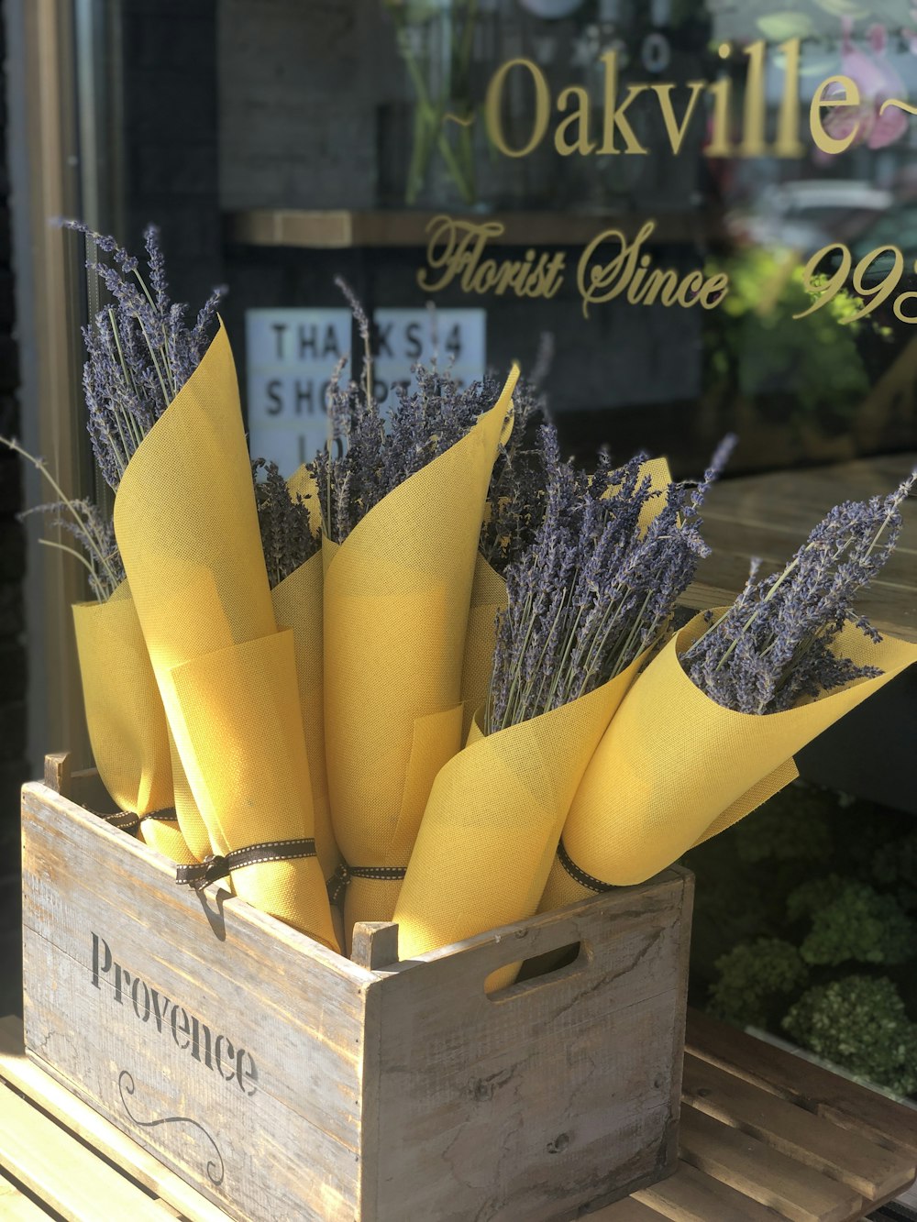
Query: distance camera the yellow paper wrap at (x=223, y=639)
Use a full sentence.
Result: The yellow paper wrap at (x=223, y=639) has a depth from the camera of 1.37 meters.
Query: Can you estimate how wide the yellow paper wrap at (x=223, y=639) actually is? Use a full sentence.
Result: Edge to edge, the yellow paper wrap at (x=223, y=639) spans 0.09 meters.
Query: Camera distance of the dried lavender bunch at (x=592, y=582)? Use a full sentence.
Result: Seen from the camera, the dried lavender bunch at (x=592, y=582) lies at a depth of 1.31 meters.
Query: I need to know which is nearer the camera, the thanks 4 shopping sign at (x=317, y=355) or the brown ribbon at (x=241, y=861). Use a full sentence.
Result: Of the thanks 4 shopping sign at (x=317, y=355) and the brown ribbon at (x=241, y=861), the shallower in depth is the brown ribbon.
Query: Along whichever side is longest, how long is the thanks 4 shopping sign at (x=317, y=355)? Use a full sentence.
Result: Judging from the image, the thanks 4 shopping sign at (x=317, y=355) is about 0.27 meters long.
